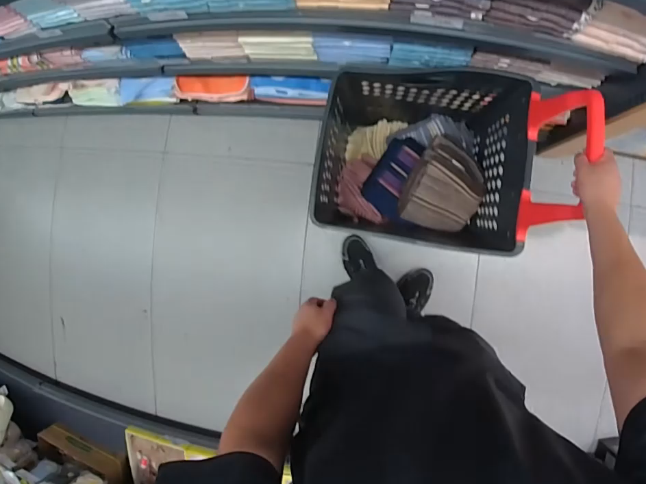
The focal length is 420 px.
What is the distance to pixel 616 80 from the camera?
84.6 centimetres

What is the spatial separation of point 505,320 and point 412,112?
0.850 m

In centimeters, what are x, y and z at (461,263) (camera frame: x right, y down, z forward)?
(49.2, 8.0, 144.4)

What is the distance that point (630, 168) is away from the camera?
1405 millimetres

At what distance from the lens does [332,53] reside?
0.997m

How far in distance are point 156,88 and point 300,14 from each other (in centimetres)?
79.2

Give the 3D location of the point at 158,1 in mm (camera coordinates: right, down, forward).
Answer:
(-391, -504, 764)

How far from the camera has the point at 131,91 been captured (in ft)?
4.612

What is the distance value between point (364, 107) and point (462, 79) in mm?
397

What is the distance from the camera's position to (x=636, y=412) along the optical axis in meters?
0.267

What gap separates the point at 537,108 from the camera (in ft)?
2.457

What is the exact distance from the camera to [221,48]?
103.1cm

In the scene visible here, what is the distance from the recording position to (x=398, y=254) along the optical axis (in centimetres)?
145.5

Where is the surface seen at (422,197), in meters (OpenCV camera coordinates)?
(0.256, -0.116, 1.065)

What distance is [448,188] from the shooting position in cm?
101.8
